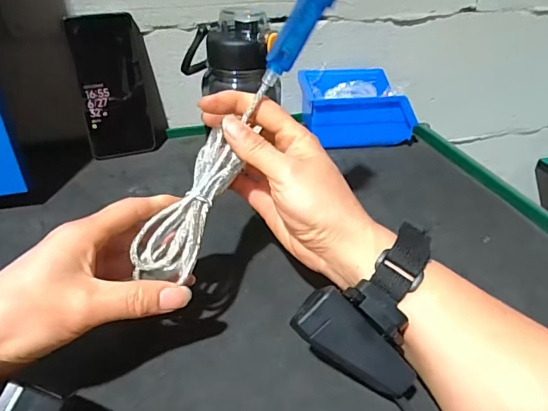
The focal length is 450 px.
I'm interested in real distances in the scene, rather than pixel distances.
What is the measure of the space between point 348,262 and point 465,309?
0.071 meters

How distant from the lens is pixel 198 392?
28.2 centimetres

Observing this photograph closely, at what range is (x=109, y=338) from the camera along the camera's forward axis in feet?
1.023

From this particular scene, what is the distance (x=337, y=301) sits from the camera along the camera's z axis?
251 mm

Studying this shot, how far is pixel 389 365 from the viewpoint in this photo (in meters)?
0.246

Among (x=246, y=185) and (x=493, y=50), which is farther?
(x=493, y=50)

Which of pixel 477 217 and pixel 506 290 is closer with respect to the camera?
pixel 506 290

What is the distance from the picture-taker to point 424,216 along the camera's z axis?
447 mm

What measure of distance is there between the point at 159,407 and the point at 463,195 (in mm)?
353

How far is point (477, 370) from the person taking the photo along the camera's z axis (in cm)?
24.1

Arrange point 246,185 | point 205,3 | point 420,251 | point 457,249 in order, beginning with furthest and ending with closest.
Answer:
point 205,3 → point 457,249 → point 246,185 → point 420,251

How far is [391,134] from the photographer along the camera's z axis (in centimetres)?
56.5

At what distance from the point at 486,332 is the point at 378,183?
0.263 meters

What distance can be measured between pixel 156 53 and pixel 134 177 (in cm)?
15.9

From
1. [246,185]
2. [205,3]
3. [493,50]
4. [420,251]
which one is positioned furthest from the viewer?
[493,50]

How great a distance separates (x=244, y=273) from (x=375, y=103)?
27.9 cm

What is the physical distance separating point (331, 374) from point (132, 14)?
44.0cm

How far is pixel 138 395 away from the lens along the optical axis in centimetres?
28.2

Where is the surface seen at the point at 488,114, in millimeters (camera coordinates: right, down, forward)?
(351, -149, 733)

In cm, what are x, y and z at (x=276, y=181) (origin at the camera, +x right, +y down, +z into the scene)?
(0.2, -1.6, 28.8)

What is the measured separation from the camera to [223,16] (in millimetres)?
459

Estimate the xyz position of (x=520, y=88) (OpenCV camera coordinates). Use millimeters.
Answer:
(399, -189, 724)

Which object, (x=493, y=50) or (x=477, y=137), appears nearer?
(x=493, y=50)
